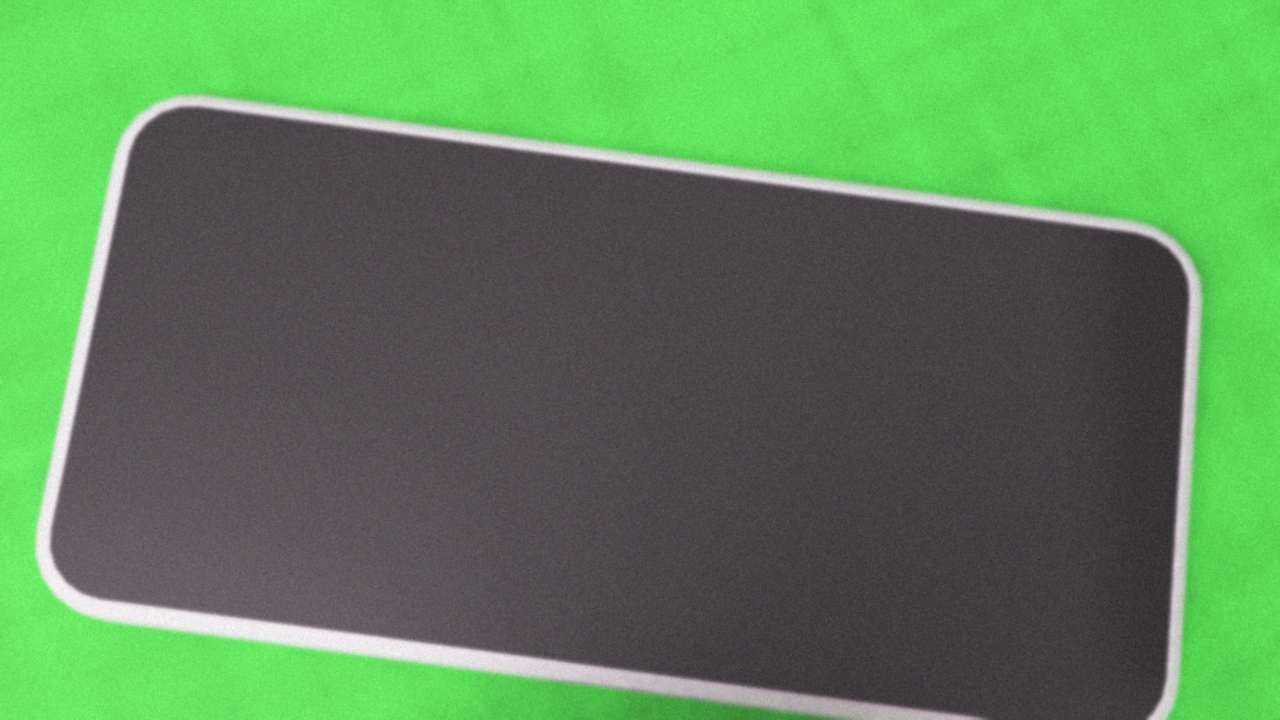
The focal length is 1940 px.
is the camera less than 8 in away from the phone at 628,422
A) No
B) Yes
A
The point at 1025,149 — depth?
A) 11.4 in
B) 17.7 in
A
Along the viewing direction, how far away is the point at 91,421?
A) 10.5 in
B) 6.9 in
A
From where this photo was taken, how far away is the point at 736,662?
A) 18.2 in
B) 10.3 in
B
